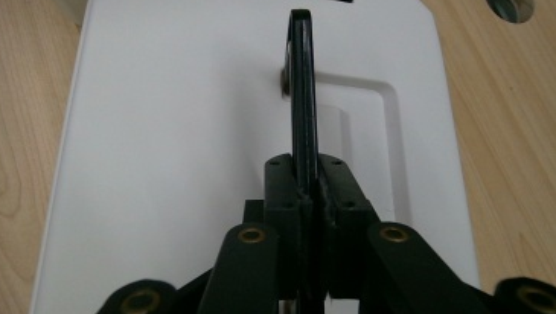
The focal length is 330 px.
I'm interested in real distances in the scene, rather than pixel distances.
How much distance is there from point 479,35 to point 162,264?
0.30m

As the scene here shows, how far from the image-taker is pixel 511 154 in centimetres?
25.4

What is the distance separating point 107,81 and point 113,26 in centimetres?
2.9

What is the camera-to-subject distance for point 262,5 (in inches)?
6.82

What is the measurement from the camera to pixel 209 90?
0.505 feet

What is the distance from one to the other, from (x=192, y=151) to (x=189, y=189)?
1.7 centimetres

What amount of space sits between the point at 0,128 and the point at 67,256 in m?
0.14

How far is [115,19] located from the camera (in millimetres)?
149

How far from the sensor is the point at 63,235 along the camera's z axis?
0.10 m

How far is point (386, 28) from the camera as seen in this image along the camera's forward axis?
7.33 inches

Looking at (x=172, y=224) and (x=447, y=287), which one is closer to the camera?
(x=447, y=287)

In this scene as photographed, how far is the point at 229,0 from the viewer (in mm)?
170

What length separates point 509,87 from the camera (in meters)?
0.27

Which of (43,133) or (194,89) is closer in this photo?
(194,89)

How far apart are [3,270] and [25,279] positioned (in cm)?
1.2

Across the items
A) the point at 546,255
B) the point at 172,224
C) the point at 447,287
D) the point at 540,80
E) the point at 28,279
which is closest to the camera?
the point at 447,287

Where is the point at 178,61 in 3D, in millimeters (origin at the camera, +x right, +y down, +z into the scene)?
(-46, -44, 153)

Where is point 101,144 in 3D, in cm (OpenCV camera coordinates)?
(-6.8, -0.5, 12.7)

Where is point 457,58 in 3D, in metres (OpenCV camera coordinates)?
(0.144, -0.079, 0.266)

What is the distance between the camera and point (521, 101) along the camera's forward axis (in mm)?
268

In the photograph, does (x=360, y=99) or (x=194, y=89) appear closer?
(x=194, y=89)

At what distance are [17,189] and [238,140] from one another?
13.5cm

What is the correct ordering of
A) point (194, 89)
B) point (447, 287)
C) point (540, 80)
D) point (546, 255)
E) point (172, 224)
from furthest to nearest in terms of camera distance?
point (540, 80), point (546, 255), point (194, 89), point (172, 224), point (447, 287)
